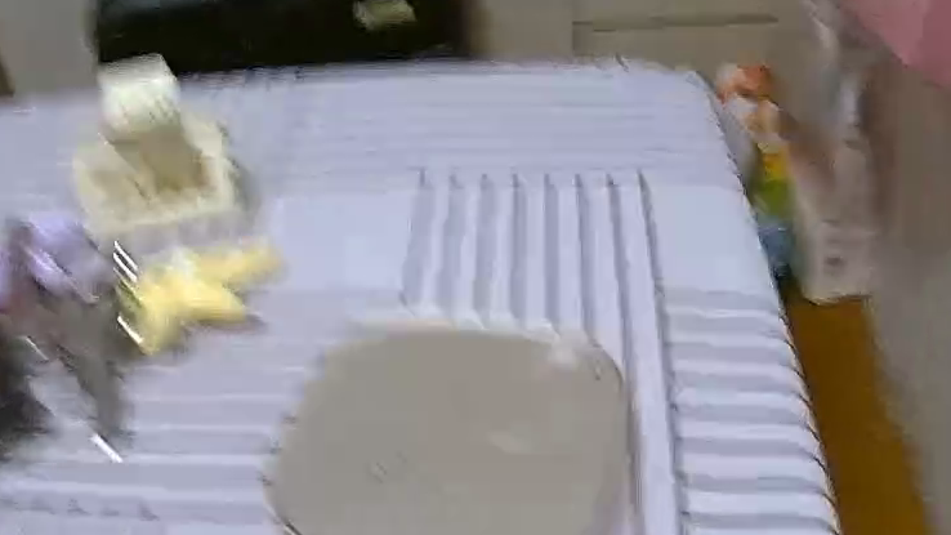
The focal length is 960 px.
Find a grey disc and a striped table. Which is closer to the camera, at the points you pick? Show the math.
Grey disc: pixel (455, 467), depth ≈ 20.3 cm
Striped table: pixel (532, 196), depth ≈ 30.6 cm
Comparison: 20.3 < 30.6
Closer to the camera: grey disc
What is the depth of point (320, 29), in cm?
85.0
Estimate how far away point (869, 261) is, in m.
1.111
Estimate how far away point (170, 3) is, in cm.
82.1
